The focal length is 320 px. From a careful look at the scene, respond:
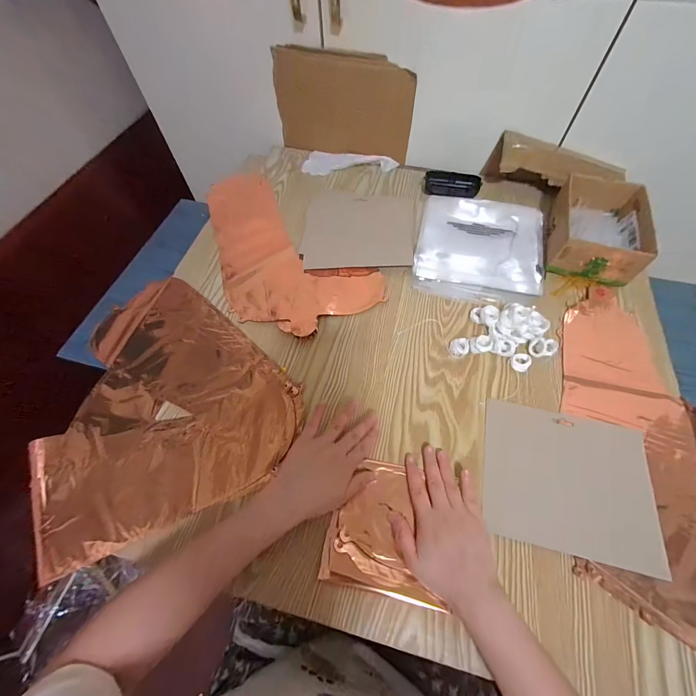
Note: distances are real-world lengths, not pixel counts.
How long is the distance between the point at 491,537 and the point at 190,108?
1.220 m

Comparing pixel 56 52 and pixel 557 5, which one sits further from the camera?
pixel 56 52

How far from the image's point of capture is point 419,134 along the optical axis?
2.202 ft

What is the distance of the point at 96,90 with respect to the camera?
100.4cm

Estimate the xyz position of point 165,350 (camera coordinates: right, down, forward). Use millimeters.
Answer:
(-283, 4, 500)

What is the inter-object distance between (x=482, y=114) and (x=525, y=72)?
8.4 centimetres

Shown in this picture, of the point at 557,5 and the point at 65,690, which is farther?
the point at 557,5

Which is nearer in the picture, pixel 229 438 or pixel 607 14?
pixel 229 438

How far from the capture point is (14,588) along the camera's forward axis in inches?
35.28

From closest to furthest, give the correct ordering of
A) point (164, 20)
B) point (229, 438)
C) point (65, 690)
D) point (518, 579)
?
point (65, 690)
point (518, 579)
point (229, 438)
point (164, 20)

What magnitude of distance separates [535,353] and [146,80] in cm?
109.7

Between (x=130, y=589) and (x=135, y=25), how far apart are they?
1.115 m

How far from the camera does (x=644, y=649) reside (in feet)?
1.036

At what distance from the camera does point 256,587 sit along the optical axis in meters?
0.343

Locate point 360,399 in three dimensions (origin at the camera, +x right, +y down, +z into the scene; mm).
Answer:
(17, 72, 447)

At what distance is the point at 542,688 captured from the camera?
0.910 ft

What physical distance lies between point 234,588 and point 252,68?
4.158ft

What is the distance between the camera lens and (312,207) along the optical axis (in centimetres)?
64.5

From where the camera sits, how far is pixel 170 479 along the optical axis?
0.399 meters

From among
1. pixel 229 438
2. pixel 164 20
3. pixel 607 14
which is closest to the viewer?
pixel 229 438

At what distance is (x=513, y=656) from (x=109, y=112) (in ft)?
5.310

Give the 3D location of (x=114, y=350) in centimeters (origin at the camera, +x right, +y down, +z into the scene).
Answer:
(-36.8, 0.4, 50.9)

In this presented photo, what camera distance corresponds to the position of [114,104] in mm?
1081
